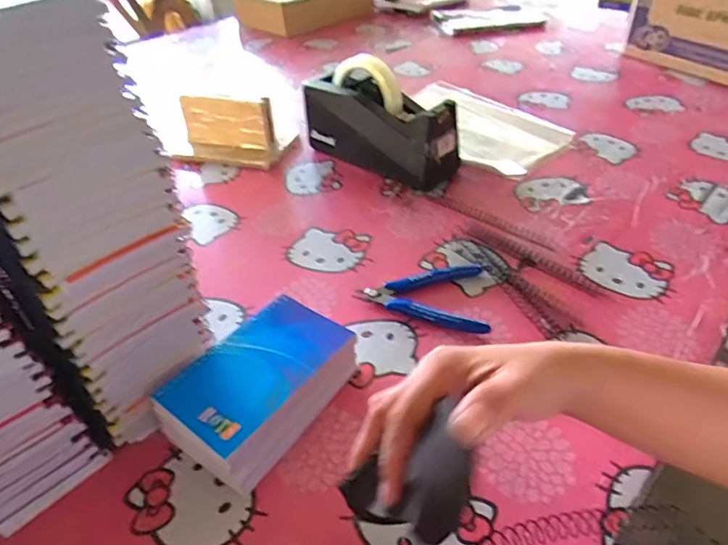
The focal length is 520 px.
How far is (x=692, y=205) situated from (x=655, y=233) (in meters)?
0.079

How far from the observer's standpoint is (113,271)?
0.318 m

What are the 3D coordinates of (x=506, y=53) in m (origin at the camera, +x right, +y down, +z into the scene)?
(0.270, -0.416, 0.996)

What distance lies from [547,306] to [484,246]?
0.099 m

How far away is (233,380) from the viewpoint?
0.377 metres

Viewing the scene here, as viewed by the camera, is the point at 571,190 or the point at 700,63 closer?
the point at 571,190

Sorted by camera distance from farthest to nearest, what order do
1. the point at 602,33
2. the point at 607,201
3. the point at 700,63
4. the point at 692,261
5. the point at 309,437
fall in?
the point at 602,33
the point at 700,63
the point at 607,201
the point at 692,261
the point at 309,437

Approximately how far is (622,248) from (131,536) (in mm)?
499

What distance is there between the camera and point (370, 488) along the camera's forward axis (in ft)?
0.898

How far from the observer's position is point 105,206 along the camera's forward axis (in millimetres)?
296

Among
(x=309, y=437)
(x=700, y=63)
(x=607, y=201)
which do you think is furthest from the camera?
(x=700, y=63)

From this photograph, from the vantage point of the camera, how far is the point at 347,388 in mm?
416

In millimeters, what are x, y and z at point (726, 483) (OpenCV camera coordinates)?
(220, 128, 318)

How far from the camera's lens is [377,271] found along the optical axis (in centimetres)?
52.3

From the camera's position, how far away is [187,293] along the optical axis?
371 mm

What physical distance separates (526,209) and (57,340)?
0.474 metres

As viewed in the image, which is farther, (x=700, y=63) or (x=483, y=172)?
(x=700, y=63)

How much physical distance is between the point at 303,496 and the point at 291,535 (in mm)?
26

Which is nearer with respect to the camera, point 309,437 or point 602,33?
point 309,437

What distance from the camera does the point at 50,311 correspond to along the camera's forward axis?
300 millimetres

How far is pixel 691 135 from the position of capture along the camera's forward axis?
719mm

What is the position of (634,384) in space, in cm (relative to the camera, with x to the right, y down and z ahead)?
(15.1, 6.3, 29.4)

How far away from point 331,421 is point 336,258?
0.195 metres
